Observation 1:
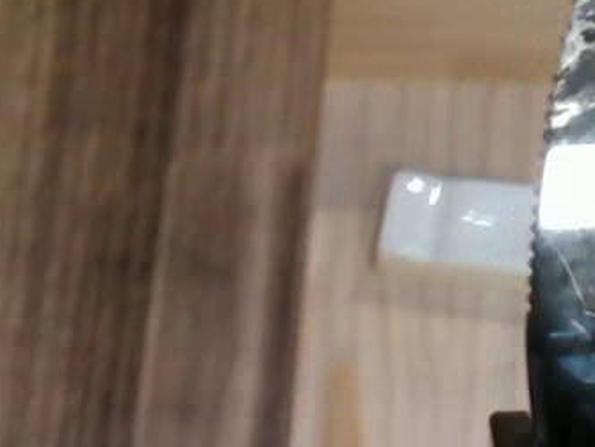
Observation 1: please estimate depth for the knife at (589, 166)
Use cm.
It's 15.7 cm away.
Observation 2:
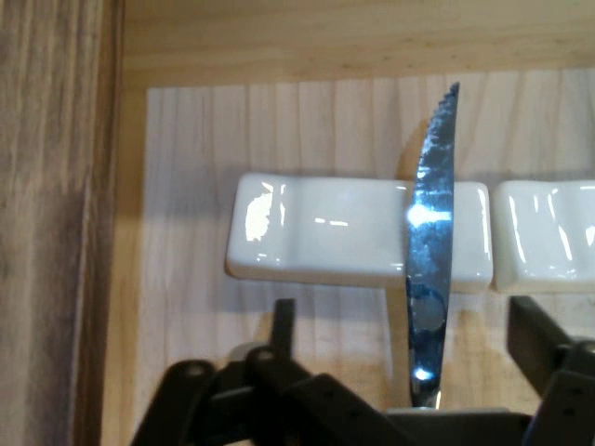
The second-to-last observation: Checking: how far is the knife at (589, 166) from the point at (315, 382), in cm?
Around 31.6 cm, point to point.
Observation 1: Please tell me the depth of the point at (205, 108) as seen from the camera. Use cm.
It's about 38.6 cm away.
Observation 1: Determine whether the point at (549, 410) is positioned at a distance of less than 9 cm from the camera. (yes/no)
no
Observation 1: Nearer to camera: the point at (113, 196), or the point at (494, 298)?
The closer one is the point at (113, 196).
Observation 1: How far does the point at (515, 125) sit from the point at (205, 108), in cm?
Best guess: 16.3 cm.
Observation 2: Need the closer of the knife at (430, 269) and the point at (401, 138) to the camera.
the knife at (430, 269)
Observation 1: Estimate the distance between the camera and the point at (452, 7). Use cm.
43.5 cm.
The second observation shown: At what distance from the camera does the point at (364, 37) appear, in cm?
Depth: 22.8 cm.
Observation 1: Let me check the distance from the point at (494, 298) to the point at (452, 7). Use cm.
That's roughly 12.3 cm.
